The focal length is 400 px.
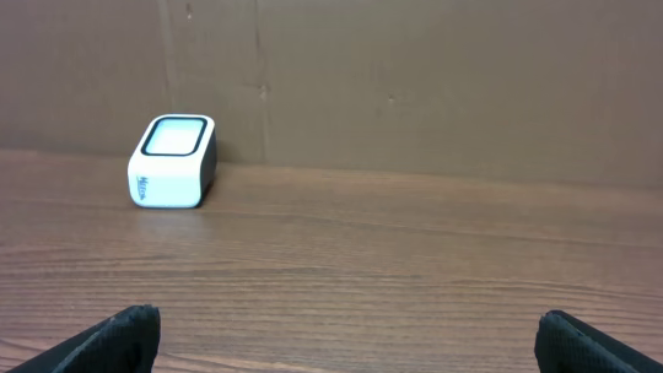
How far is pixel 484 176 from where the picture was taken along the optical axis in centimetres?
61.6

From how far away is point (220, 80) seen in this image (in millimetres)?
605

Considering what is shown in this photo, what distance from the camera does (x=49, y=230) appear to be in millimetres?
470

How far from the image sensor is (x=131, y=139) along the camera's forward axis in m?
0.672

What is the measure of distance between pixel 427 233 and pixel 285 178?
0.773ft

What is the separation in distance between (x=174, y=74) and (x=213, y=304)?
39.4 cm

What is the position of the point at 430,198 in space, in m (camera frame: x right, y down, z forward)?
(0.140, 0.016, 0.556)

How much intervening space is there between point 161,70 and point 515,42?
0.513 meters

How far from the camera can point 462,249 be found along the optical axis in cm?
44.2

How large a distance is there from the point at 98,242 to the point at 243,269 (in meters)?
0.174

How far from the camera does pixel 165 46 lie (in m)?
0.593

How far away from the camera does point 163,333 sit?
33.3 centimetres

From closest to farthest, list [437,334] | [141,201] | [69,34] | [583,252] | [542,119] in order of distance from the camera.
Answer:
[437,334] < [583,252] < [141,201] < [542,119] < [69,34]

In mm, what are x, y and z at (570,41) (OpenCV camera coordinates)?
(320, -195, 514)

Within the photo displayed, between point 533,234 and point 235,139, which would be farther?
point 235,139

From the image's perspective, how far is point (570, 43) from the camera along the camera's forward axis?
51.6 centimetres

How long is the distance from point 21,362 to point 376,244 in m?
0.324

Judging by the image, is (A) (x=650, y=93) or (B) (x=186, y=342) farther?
(A) (x=650, y=93)

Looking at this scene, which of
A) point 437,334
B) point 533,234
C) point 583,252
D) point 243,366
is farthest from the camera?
point 533,234

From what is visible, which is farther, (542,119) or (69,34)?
(69,34)

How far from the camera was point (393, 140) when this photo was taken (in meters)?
0.610

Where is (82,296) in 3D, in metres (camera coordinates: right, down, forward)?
(-0.226, 0.100, 0.371)

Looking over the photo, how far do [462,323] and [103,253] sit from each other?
1.207ft
